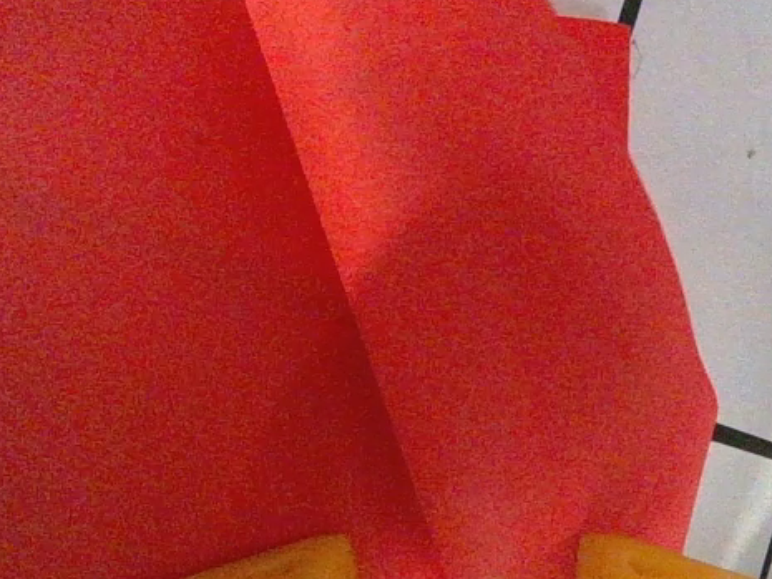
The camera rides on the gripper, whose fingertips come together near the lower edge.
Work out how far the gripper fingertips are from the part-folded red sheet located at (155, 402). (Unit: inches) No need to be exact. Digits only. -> 2
